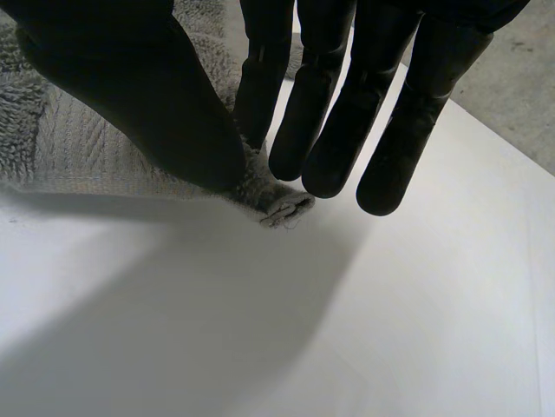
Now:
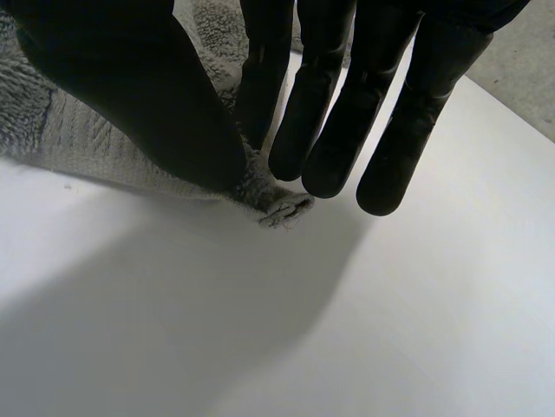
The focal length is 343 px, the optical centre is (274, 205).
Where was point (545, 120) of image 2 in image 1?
[509, 128]
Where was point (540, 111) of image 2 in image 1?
[504, 119]
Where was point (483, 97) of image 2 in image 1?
[450, 107]
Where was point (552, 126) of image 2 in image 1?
[515, 133]
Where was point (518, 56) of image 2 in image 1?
[480, 67]
